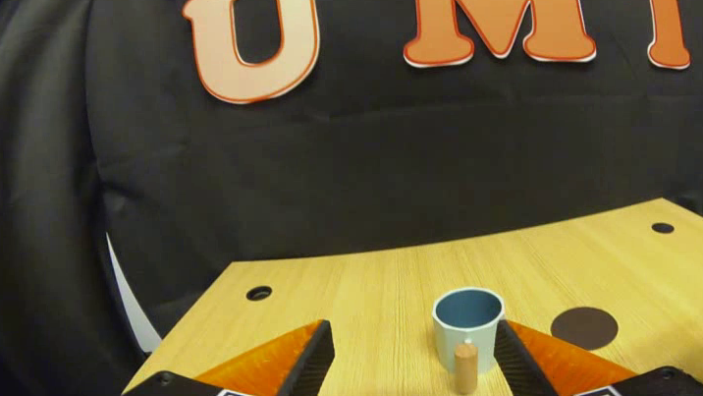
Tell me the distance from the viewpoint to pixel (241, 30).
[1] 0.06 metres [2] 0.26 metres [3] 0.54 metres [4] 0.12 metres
[3] 0.54 metres
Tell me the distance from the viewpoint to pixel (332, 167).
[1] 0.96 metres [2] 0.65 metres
[2] 0.65 metres
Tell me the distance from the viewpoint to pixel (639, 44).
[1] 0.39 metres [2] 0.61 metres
[1] 0.39 metres
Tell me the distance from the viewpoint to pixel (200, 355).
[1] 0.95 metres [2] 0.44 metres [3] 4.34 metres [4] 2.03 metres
[2] 0.44 metres
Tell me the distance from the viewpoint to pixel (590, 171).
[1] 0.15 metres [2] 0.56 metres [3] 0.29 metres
[2] 0.56 metres
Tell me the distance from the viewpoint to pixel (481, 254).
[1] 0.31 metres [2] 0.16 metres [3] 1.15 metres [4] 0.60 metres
[4] 0.60 metres
